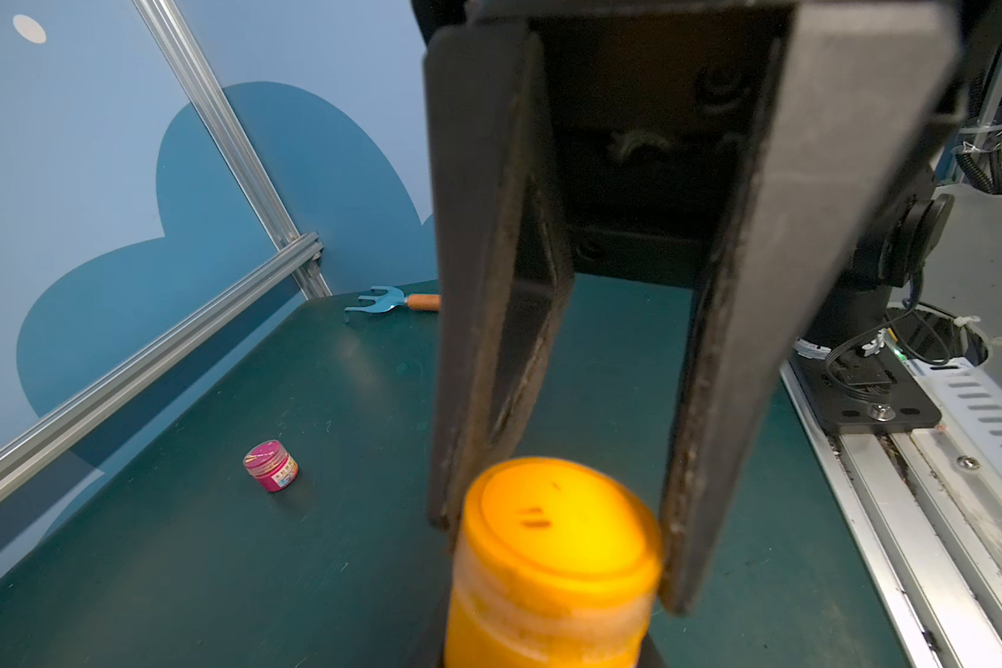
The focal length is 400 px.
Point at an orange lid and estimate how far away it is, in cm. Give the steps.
Position in the image: (559, 523)
Edges: (560, 460), (562, 604)
Span in pixels = √((562 - 560)² + (604 - 460)²) = 144 px
Physical span ≈ 2.3 cm
Distance = focal length · physical span / span in pixels = 400 · 2.3 / 144 = 6.4 cm
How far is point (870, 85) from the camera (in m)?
0.053
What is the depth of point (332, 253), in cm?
69.5
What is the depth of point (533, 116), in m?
0.071
